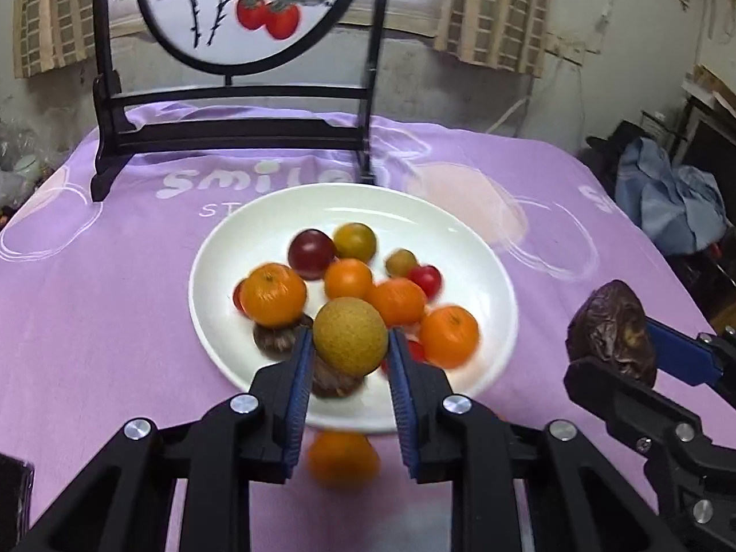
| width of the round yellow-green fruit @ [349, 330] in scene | 2.7 cm |
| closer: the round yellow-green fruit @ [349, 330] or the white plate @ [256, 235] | the round yellow-green fruit |
